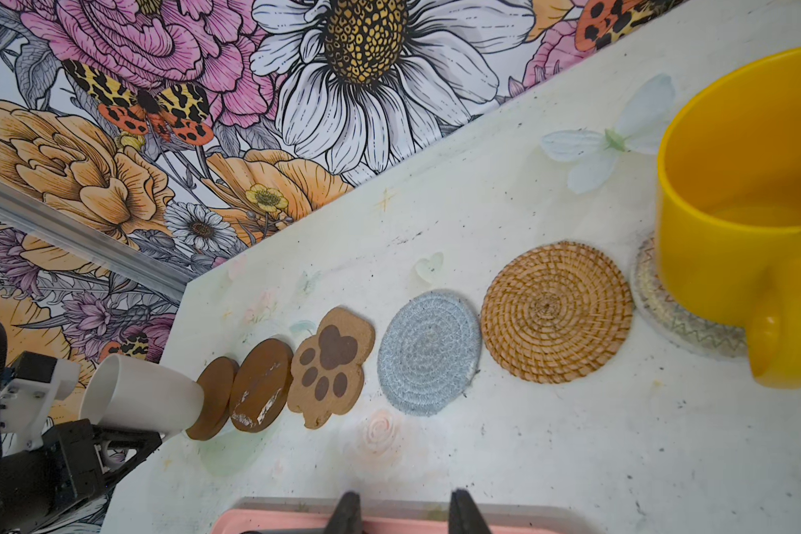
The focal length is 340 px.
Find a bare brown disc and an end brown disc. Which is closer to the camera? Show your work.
Bare brown disc: at (557, 310), depth: about 25.7 cm
End brown disc: at (258, 394), depth: about 41.6 cm
Compare the depths: 25.7 < 41.6
Answer: bare brown disc
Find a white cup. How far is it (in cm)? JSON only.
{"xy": [136, 396], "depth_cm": 36.4}
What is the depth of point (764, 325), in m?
0.148
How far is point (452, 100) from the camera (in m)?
0.412
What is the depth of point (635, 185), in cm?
26.5
